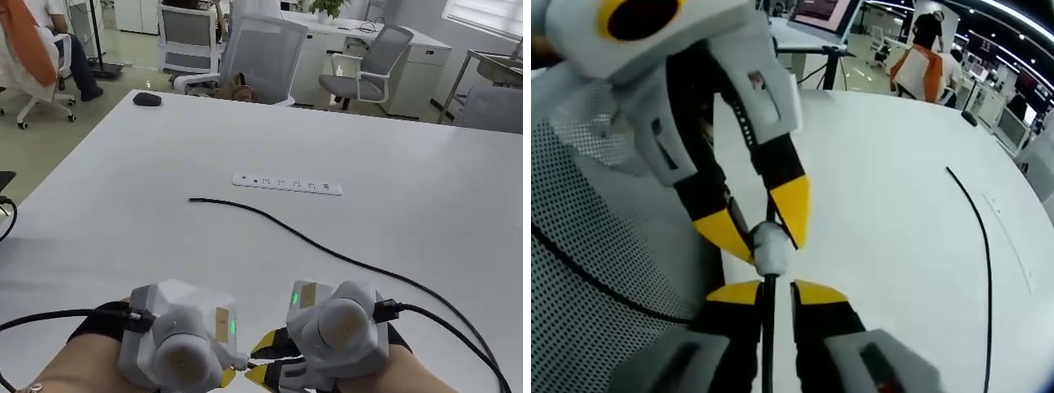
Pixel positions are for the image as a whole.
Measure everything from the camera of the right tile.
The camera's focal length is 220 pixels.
- nearer item, the gland at (x=771, y=247) vs the surface at (x=826, y=178): gland at (x=771, y=247)
- nearer item, the surface at (x=803, y=128) vs the surface at (x=865, y=58): surface at (x=803, y=128)
- nearer item, the surface at (x=735, y=183) vs the surface at (x=771, y=146): surface at (x=771, y=146)
- nearer item, the surface at (x=765, y=260) vs the surface at (x=670, y=151): surface at (x=670, y=151)
